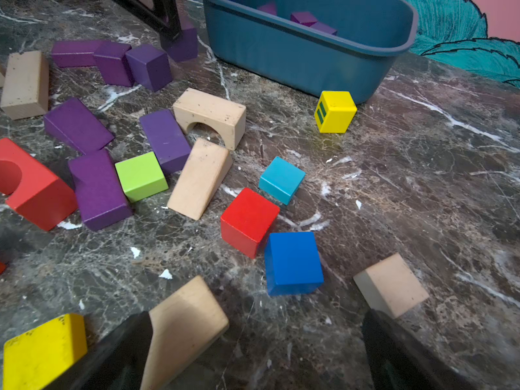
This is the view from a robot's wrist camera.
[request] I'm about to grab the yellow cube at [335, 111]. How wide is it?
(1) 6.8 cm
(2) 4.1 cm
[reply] 2
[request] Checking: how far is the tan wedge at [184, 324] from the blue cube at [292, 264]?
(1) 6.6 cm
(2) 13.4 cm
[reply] 1
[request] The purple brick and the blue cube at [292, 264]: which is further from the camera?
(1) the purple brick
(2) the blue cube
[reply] 1
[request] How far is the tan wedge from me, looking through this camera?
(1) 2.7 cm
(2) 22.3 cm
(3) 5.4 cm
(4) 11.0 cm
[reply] 4
